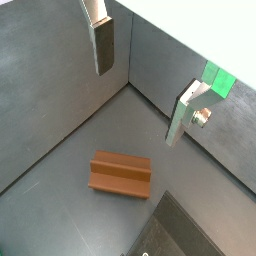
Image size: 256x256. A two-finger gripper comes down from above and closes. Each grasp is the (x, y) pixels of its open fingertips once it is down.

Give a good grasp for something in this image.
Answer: [[113, 157], [125, 216]]

